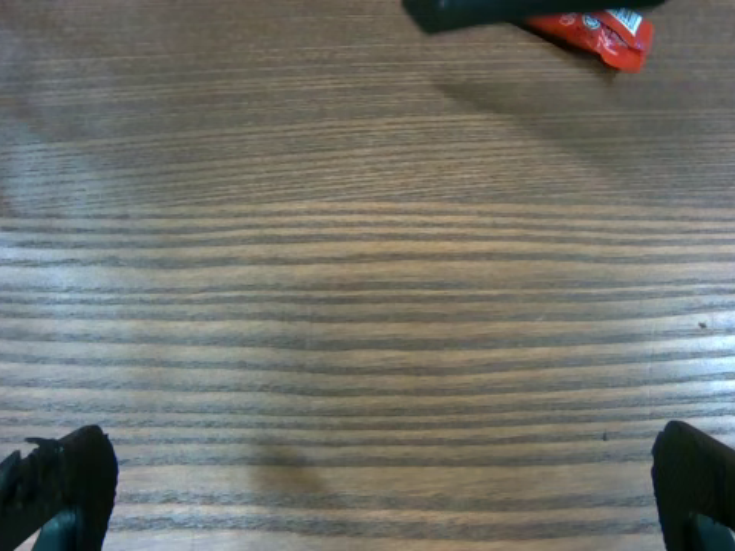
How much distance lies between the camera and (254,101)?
0.639 feet

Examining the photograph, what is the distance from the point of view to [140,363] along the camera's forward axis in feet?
0.550

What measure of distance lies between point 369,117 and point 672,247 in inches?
5.08

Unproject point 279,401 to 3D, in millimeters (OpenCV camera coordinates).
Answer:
(-29, 42, 166)

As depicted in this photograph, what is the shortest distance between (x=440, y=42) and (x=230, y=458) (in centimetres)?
17.9

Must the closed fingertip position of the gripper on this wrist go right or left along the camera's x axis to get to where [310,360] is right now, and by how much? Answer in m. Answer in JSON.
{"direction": "left", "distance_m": 0.024}

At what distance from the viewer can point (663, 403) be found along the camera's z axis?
0.171 meters

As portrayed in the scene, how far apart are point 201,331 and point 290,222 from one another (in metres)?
0.049

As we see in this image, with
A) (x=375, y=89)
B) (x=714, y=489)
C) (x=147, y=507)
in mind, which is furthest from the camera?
(x=375, y=89)

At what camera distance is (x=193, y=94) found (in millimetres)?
195

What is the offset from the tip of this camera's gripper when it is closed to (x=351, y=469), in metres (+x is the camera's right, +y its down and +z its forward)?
(-0.010, 0.029, 0.067)

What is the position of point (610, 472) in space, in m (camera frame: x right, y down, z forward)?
(0.083, 0.067, 0.164)

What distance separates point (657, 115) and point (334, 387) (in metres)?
0.174

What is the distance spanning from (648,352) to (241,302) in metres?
0.147

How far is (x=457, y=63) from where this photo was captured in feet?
0.669

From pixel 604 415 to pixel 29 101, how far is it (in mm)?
238

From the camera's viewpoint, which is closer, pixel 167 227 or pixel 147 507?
pixel 147 507

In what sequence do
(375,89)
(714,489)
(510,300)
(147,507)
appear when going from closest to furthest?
1. (714,489)
2. (147,507)
3. (510,300)
4. (375,89)

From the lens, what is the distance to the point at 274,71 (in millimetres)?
199

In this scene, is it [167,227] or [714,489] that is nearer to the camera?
[714,489]

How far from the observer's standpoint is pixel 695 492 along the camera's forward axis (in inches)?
2.93

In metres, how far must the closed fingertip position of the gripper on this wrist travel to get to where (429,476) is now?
0.076

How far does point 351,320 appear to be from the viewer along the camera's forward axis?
0.571 feet

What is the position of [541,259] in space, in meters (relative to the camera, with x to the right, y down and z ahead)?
(0.065, -0.006, 0.183)

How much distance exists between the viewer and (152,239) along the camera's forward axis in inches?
7.04

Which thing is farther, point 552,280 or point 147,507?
point 552,280

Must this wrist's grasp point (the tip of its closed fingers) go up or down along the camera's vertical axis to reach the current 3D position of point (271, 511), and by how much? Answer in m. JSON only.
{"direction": "down", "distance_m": 0.040}
